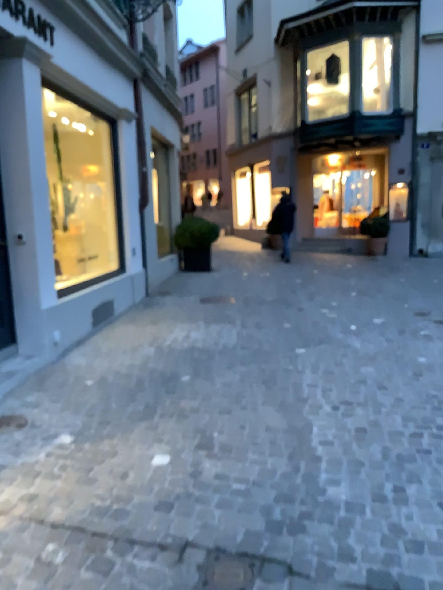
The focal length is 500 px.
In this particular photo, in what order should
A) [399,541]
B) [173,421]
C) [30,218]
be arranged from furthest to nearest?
[30,218], [173,421], [399,541]

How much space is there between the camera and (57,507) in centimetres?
220

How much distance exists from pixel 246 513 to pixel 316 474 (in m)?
0.47

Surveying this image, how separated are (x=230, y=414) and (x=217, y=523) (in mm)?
1086

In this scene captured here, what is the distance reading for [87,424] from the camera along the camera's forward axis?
9.94 ft

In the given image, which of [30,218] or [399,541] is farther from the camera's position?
[30,218]

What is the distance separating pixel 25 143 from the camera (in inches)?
163

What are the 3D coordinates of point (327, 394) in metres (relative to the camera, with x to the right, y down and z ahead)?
(0.75, 0.74, 3.49)

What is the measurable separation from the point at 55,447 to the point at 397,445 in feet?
6.18

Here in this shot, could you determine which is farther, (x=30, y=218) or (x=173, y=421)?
(x=30, y=218)

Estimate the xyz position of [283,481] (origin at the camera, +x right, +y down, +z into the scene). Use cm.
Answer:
(30, 93, 239)

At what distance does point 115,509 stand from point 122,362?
2105mm

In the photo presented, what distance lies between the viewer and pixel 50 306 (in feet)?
14.4

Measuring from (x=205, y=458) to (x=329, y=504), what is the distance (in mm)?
697

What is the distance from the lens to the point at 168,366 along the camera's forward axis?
13.4 feet

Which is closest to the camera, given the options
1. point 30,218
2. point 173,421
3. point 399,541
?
point 399,541

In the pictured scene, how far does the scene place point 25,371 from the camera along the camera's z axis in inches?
156

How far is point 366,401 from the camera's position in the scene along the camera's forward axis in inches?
132

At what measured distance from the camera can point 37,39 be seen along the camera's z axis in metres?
4.08

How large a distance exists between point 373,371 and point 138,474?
2214mm

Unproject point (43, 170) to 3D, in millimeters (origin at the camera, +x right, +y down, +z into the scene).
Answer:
(-1527, -1021, 4309)

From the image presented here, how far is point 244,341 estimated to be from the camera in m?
4.85
